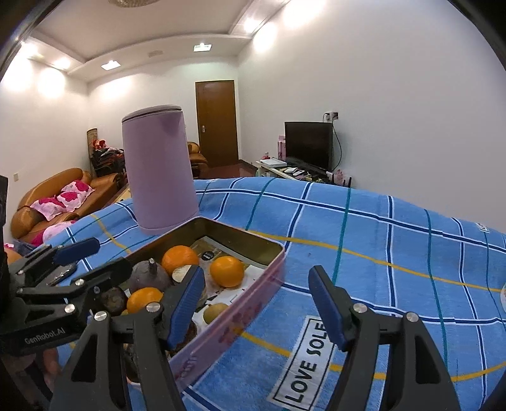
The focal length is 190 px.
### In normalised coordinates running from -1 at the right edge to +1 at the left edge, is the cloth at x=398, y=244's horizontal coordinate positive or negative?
negative

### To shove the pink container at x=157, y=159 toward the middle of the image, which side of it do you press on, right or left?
left

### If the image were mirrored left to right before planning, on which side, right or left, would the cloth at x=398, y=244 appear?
left

